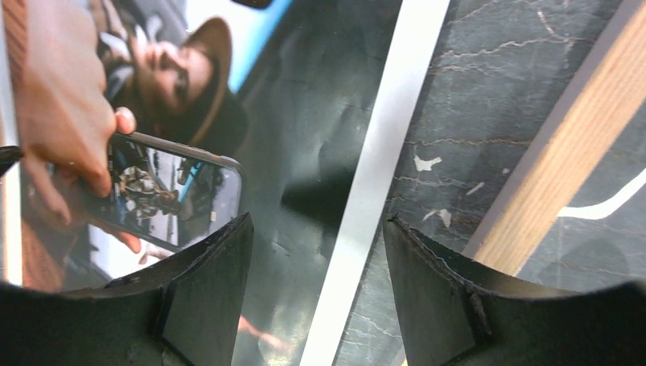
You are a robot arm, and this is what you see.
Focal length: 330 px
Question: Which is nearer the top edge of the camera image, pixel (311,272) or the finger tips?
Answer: the finger tips

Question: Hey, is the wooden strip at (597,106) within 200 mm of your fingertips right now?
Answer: yep

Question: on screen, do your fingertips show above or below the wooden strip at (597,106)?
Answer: below

